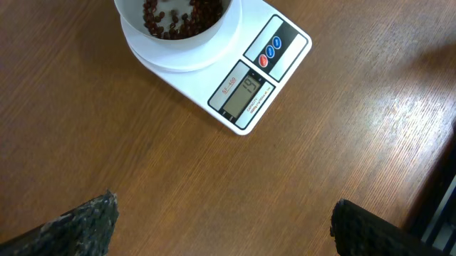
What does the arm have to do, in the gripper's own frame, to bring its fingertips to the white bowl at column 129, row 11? Left 10.4 cm, then up 7.7 cm, then forward 19.9 cm.
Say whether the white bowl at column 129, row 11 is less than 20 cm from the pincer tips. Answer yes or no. No.
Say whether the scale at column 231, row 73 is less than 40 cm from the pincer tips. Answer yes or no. Yes.
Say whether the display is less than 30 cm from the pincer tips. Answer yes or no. Yes.
